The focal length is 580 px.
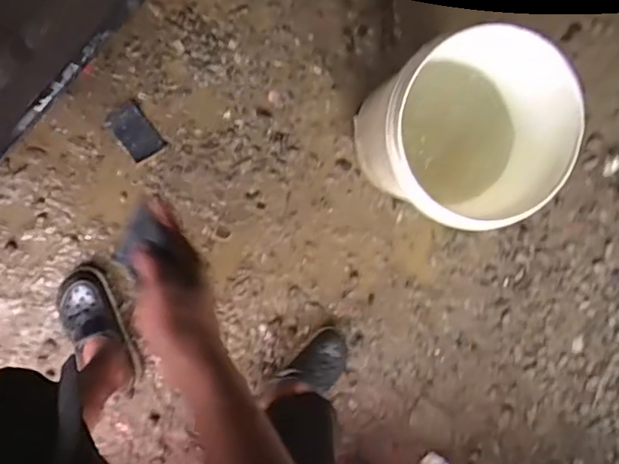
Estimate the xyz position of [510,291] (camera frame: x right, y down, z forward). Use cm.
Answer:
(43.8, 13.0, 126.6)

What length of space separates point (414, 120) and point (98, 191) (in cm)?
62.0

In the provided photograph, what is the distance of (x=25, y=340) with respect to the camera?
3.724ft

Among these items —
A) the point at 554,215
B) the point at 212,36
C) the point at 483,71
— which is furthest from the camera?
the point at 554,215

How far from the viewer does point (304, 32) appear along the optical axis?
1.16 meters

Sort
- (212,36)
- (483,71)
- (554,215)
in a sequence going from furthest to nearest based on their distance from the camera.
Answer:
(554,215) → (212,36) → (483,71)

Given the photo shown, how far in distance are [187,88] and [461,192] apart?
22.10 inches

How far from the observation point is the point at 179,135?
1135 mm

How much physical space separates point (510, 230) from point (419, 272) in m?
0.22

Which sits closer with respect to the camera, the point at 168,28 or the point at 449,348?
the point at 168,28

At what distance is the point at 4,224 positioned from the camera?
1.10 meters

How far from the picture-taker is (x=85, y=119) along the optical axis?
3.612ft

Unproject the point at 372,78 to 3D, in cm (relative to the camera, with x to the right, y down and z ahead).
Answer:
(12.9, -31.1, 117.5)

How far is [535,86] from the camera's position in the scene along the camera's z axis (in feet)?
3.12

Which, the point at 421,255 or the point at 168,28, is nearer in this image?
the point at 168,28

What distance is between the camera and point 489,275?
4.131 feet

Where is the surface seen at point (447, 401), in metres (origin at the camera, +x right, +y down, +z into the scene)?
(0.300, 0.369, 1.264)

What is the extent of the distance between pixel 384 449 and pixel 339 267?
417 mm

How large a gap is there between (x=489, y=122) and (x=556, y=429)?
28.98 inches

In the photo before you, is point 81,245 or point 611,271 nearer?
point 81,245

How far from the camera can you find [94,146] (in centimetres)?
110.3

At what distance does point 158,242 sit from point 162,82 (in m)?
0.73

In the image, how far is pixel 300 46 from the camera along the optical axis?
3.808ft
